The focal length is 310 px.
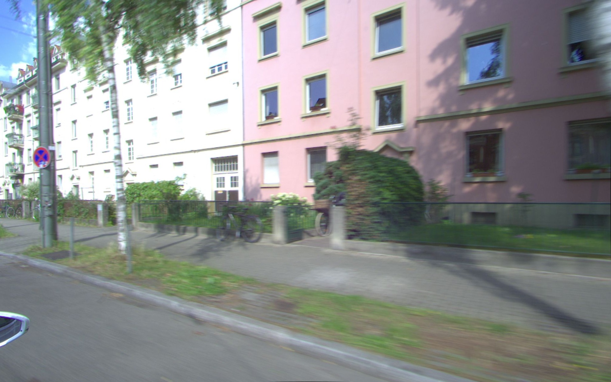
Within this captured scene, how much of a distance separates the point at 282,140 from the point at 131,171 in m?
14.6

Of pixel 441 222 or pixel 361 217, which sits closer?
pixel 361 217

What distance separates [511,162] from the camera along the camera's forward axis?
34.4ft

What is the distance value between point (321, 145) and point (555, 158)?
865 centimetres

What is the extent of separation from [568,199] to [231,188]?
49.9ft

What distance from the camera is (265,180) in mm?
16781

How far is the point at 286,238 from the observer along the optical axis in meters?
8.38

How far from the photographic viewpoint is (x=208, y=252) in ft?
26.0

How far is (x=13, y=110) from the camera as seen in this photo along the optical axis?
122ft

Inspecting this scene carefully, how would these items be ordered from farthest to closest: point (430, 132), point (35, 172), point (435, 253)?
point (35, 172)
point (430, 132)
point (435, 253)

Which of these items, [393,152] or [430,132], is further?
[393,152]

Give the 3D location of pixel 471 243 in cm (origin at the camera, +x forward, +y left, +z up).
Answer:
(658, -348, -94)

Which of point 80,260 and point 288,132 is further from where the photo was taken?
point 288,132

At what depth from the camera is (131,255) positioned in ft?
19.6

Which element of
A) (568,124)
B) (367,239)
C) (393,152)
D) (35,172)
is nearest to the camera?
(367,239)

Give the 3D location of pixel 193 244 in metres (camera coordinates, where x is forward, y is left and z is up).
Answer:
(9.02, 3.23, -1.31)

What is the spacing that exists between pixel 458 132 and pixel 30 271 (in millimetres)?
13038

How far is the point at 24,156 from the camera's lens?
3821 cm

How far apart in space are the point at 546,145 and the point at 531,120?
89cm

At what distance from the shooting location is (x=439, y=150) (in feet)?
38.4

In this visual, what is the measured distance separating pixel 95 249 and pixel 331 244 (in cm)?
622

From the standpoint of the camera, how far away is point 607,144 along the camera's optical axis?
9611 mm

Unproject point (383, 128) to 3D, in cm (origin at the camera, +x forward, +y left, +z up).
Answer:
(1316, -329, 278)
